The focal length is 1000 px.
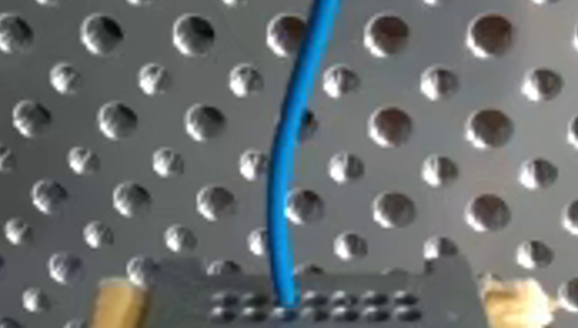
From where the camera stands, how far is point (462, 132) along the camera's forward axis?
20.3 centimetres

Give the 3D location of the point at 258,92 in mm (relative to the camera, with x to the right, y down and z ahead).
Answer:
(-6, -15, 208)

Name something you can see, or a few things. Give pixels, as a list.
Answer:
- cable (332, 5)

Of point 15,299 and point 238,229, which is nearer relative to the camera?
point 238,229

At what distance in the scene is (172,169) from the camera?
224mm

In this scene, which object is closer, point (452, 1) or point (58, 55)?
point (452, 1)

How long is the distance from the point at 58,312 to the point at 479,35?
12.4cm

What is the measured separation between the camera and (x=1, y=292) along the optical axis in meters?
0.248

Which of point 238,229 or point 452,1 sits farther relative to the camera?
point 238,229

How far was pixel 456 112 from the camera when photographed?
7.93 inches

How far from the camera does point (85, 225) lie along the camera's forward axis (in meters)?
0.233

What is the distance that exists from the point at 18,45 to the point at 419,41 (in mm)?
85

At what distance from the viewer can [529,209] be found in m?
0.209

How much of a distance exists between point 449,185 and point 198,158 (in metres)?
0.054

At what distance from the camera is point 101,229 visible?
0.238m

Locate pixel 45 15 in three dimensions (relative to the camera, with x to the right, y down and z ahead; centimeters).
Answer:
(-5.0, -3.0, 20.8)

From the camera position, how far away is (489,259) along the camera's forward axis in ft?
0.712

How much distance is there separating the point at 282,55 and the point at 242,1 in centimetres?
1.3
